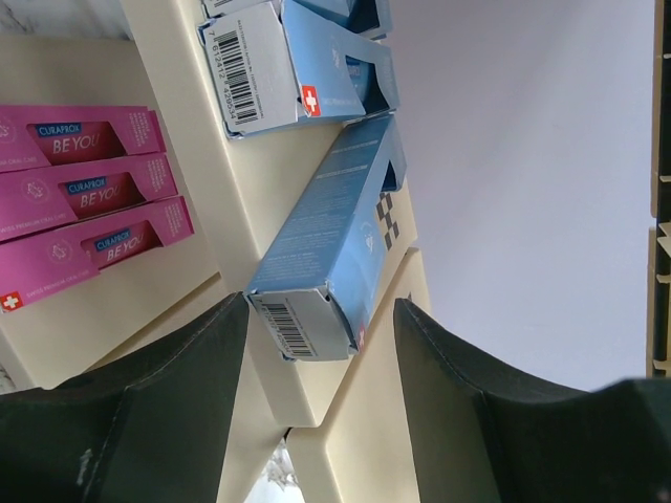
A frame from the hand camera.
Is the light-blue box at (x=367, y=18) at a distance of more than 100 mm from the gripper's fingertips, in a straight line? yes
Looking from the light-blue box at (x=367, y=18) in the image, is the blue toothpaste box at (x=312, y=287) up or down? down
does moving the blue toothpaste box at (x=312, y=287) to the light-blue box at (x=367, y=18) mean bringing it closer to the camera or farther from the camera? farther
